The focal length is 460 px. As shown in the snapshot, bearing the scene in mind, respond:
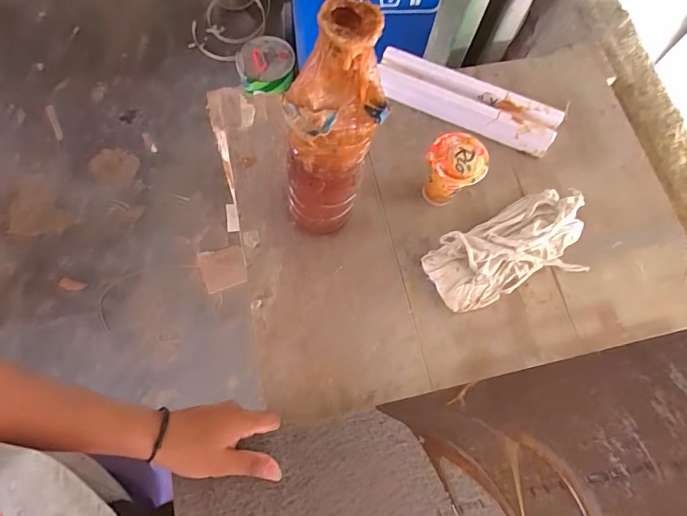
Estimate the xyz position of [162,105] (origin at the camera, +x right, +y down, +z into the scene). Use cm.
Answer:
(-64.3, -53.8, 161.9)

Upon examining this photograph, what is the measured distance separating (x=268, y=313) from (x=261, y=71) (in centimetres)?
121.7

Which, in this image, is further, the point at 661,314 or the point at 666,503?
the point at 661,314

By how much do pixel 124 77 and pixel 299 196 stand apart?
1.48m

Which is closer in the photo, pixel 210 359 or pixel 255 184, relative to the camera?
pixel 255 184

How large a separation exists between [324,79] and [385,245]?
28.5 centimetres

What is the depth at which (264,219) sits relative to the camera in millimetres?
614

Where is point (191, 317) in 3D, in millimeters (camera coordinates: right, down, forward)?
(-463, 180, 1389)

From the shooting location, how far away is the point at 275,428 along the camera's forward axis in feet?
1.54

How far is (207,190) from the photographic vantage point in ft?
5.10

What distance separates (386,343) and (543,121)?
15.57 inches

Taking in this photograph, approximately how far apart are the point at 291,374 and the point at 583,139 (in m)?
0.54

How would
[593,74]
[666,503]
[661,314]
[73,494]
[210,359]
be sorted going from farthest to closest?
[210,359] > [593,74] > [661,314] > [666,503] > [73,494]

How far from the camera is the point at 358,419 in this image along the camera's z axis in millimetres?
481

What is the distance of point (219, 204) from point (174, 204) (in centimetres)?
14.5

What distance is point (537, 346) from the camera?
0.59 metres

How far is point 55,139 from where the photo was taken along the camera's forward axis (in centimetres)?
158.8

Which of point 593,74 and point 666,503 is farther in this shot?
point 593,74

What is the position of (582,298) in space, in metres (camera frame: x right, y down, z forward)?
(0.312, 0.053, 0.611)

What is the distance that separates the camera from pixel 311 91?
1.235 feet

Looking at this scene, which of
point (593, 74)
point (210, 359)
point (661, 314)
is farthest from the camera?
point (210, 359)

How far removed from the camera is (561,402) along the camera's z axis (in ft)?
1.58

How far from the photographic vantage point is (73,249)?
4.635 feet
